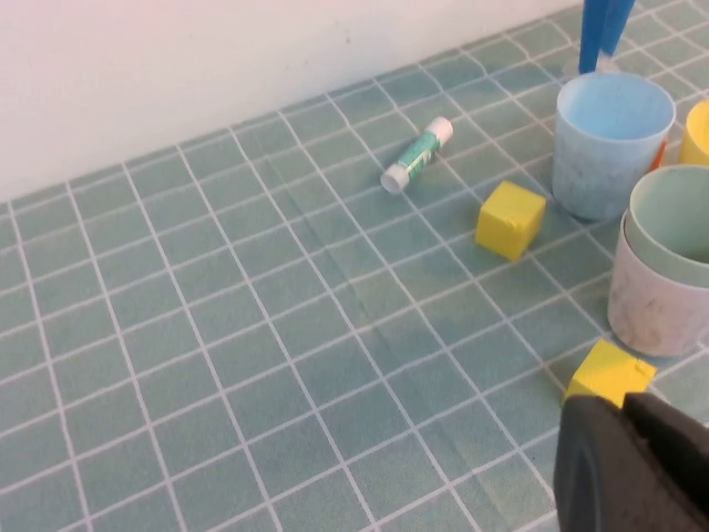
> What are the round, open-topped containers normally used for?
Holding drinks or small items
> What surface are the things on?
They are on a grey-green surface marked with a grid of pale lines.
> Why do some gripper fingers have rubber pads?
Rubber pads add friction, so objects are less likely to slip.
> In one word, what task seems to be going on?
Sorting
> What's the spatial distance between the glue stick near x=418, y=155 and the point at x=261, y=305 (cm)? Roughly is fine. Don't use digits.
Eighteen centimetres
